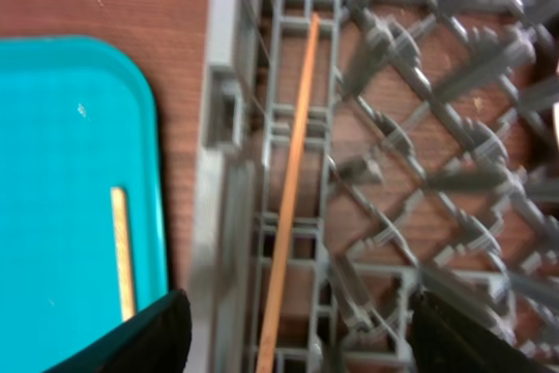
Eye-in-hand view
Hooking the teal tray at (65, 140) and towing it rightward across the picture would take it which way, away from the centre or toward the centre? -> toward the centre
If the right half of the photo were blacked out, could you still see the part of the teal tray at (65, 140)? -> yes
